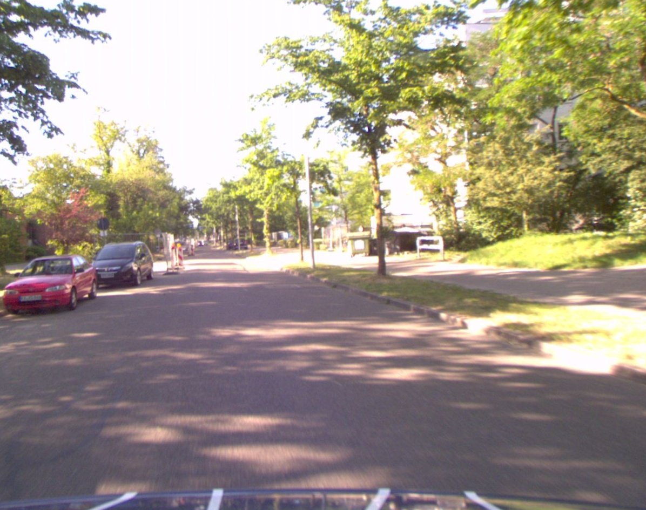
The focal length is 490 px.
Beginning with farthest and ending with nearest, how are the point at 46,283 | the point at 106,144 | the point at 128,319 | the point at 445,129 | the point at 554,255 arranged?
the point at 106,144, the point at 445,129, the point at 554,255, the point at 46,283, the point at 128,319

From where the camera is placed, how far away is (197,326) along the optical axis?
9329 millimetres

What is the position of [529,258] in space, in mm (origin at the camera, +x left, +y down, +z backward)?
(-6901, 95, -19335)

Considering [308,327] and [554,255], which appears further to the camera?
[554,255]

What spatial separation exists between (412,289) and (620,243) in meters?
8.44

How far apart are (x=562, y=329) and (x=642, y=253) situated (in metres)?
10.9

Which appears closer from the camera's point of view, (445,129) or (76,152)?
(445,129)

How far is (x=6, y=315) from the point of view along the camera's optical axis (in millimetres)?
10346

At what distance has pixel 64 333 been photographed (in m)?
8.67

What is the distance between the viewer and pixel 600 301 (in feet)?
37.4

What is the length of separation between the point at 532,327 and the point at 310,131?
8320 millimetres

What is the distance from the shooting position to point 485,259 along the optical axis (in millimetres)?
20464

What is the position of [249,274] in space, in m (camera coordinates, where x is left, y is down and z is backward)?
(3.53, 0.92, -22.16)

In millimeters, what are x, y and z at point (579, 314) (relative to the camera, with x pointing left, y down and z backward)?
(-4396, 1061, -10061)

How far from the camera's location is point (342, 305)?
1259 cm

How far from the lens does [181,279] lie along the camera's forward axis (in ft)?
65.5

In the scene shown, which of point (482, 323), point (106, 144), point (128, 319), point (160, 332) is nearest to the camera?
point (160, 332)

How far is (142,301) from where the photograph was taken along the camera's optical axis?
13179 millimetres

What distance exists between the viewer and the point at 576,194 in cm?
3315

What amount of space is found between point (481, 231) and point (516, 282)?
13149 mm

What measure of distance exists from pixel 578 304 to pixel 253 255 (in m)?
31.8

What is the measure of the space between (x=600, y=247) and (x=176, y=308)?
14374 millimetres

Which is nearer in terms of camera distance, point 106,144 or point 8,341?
point 8,341
